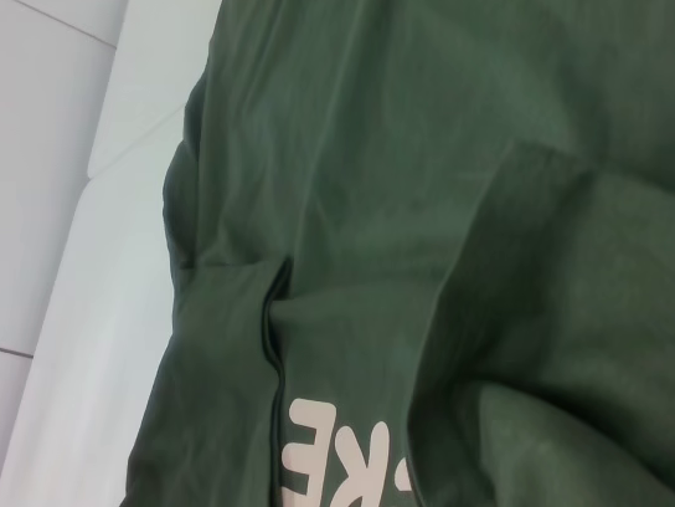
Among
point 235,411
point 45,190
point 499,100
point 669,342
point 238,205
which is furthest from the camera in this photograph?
point 45,190

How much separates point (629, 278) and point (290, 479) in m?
0.189

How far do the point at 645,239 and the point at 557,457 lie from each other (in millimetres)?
71

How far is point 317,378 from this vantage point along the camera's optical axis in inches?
13.96

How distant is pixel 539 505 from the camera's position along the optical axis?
22.4cm

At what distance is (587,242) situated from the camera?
0.246 m

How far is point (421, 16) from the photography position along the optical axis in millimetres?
384

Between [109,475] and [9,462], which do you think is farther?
[9,462]

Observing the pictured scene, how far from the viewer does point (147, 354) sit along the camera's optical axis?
560mm

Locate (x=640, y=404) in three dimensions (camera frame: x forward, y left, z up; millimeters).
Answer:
(218, -87, -43)

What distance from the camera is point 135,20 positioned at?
0.905 metres

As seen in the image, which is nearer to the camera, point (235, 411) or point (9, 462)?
point (235, 411)

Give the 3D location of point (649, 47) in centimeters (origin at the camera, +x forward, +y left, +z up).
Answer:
(25.6, -10.6, 7.0)

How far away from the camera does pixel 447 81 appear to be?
0.346 metres

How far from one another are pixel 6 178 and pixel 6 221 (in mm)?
52

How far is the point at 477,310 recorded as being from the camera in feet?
0.857

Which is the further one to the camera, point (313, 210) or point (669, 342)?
point (313, 210)

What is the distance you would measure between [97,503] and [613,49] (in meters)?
0.463

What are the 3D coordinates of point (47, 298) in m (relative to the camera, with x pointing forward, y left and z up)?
(0.886, 0.338, -0.053)

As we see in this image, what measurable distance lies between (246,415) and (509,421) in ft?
0.594

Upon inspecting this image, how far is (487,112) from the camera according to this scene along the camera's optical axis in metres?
0.316

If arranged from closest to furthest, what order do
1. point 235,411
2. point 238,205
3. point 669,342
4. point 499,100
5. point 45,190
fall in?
point 669,342 → point 499,100 → point 235,411 → point 238,205 → point 45,190

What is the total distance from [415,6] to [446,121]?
0.088 metres
